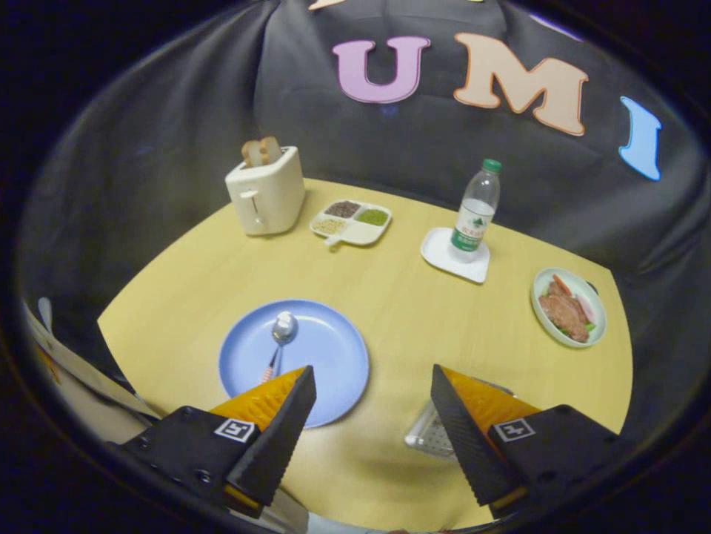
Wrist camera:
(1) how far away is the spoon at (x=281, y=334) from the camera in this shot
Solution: 0.335 meters
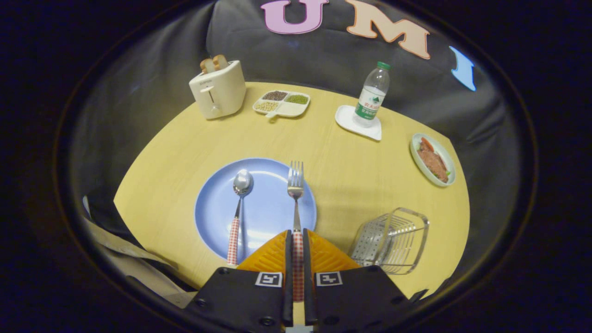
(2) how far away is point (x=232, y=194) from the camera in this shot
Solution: 0.260 meters
